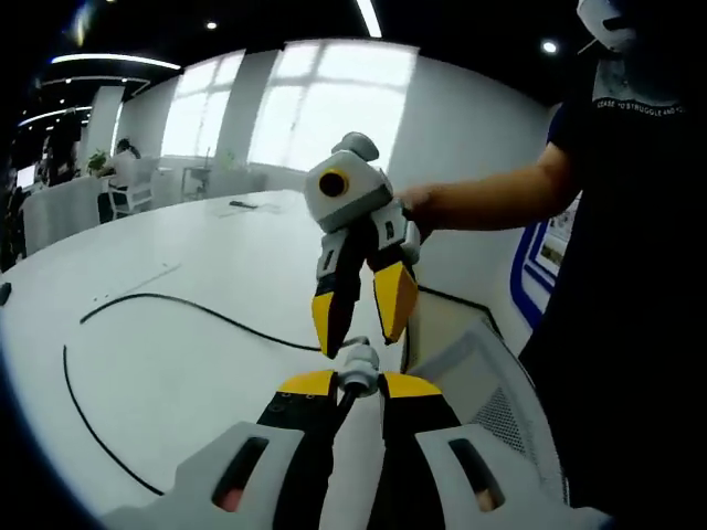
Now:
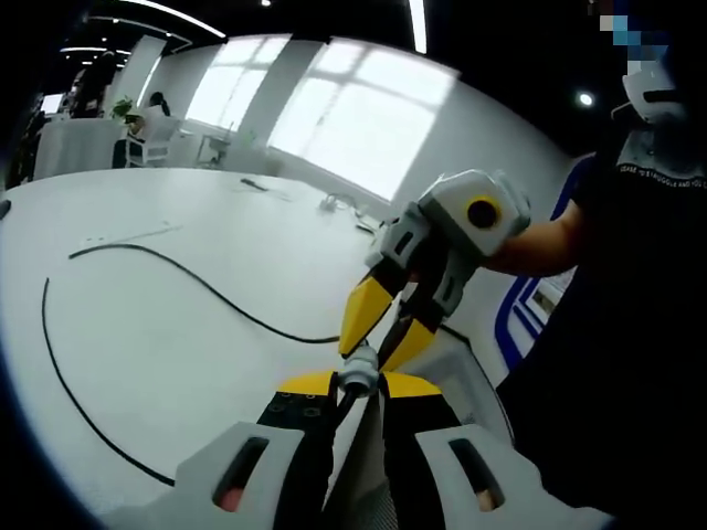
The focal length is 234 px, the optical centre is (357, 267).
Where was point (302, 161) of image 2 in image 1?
[284, 170]
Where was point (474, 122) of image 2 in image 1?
[444, 93]
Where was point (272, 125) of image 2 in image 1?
[248, 141]
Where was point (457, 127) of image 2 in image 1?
[429, 102]
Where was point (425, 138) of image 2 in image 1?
[400, 120]
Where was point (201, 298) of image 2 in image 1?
[214, 329]
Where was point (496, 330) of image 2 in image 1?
[512, 293]
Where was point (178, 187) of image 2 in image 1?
[169, 225]
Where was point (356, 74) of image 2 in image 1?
[317, 73]
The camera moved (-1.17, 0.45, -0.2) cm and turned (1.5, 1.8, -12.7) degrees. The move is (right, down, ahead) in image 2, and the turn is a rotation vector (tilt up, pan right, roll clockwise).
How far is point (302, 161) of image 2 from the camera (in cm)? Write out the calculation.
Match in image 1: (284, 170)
Lens distortion: too large to triangulate
Depth ≈ 255.5 cm
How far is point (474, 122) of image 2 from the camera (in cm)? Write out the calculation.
Match in image 1: (444, 93)
Lens distortion: too large to triangulate
Depth ≈ 192.9 cm
